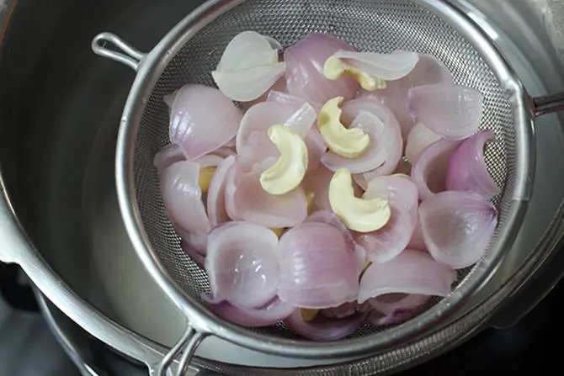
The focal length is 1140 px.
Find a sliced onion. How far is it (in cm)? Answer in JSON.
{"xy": [407, 277], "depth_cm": 43.8}
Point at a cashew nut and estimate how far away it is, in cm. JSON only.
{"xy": [285, 161], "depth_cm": 45.1}
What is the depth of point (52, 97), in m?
0.520
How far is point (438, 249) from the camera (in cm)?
44.6
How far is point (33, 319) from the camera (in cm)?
48.3
